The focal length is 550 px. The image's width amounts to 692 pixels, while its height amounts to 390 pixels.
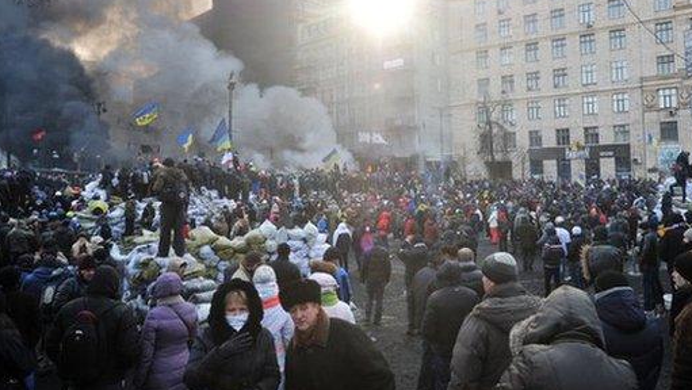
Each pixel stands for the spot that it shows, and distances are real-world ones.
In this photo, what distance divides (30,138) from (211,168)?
112 ft

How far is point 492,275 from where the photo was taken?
11.7ft

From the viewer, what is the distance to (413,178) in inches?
1430

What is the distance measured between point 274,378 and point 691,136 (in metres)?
48.5

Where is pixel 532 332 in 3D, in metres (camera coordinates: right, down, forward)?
(0.77, 0.57, 2.29)

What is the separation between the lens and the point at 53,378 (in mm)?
7545

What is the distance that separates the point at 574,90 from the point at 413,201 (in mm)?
30957

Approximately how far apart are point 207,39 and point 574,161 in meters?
42.6

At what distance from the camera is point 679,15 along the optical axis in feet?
145

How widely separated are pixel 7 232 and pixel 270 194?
16123mm

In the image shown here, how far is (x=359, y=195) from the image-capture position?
29.1 meters

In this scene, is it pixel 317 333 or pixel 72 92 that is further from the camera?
pixel 72 92

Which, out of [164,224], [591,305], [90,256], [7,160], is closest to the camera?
[591,305]

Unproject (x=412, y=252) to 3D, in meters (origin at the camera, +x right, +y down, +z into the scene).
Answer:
(1.14, 0.98, 9.46)

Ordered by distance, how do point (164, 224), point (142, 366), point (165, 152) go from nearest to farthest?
point (142, 366) → point (164, 224) → point (165, 152)

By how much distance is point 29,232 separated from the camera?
35.0 feet

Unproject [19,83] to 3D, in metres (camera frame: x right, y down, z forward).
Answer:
(-28.58, -9.80, 48.35)

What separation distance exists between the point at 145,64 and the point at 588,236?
52.0m

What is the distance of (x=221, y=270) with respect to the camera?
9957 mm

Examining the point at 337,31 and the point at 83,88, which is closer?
the point at 83,88

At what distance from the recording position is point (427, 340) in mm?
5367

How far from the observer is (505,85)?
53095mm
